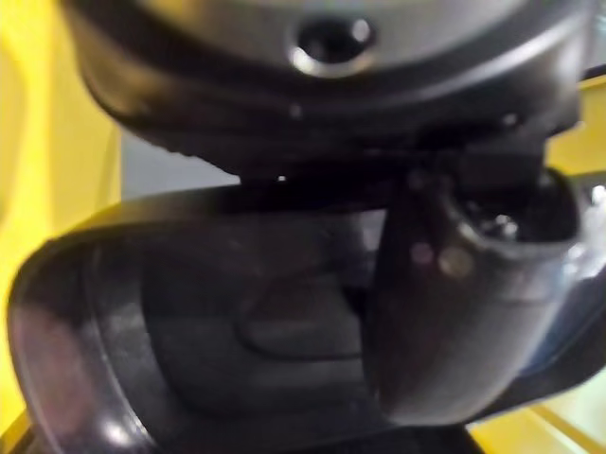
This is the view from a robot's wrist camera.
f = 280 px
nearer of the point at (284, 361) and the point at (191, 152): The point at (191, 152)
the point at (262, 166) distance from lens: 68 mm
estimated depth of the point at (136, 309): 115 mm
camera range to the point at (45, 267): 81 mm
